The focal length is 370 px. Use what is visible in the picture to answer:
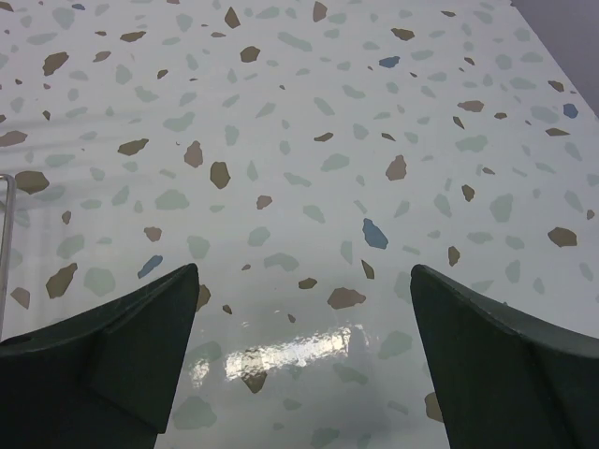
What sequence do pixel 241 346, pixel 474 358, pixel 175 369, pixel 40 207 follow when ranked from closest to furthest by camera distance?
1. pixel 474 358
2. pixel 175 369
3. pixel 241 346
4. pixel 40 207

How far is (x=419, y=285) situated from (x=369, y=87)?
18.9 centimetres

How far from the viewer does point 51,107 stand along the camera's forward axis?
0.804 ft

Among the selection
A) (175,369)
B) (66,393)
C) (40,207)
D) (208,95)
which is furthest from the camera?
(208,95)

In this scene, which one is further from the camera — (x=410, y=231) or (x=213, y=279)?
(x=410, y=231)

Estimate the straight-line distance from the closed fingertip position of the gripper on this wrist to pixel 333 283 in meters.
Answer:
0.060

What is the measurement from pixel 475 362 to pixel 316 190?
157mm

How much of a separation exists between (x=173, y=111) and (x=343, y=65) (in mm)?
133

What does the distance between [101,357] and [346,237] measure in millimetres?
157

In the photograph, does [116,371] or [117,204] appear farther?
[117,204]

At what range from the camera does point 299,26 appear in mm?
301

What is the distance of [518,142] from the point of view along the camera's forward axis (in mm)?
265

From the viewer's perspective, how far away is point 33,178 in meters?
0.220

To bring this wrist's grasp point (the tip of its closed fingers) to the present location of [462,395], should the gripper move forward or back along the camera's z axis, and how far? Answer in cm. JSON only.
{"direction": "back", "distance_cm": 4.9}

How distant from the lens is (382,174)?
0.242m

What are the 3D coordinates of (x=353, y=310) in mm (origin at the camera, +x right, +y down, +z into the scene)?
(25, 44, 201)

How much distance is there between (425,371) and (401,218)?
0.294 feet

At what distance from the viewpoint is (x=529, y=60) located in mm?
307

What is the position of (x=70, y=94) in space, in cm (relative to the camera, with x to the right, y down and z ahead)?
(-16.3, -9.4, 25.1)

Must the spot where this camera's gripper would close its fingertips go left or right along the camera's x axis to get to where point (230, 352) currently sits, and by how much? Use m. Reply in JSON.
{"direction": "left", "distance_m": 0.037}

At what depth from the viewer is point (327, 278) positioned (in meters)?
0.208

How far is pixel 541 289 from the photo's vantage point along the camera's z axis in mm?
215

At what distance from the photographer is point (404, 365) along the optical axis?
190 mm

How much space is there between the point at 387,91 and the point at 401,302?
16.2cm

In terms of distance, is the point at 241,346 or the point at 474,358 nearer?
the point at 474,358

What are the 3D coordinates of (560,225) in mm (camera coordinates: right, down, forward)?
(164, -3, 236)

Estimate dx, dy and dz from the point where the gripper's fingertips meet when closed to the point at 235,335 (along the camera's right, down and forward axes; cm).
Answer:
(-3.6, 3.6, 4.1)
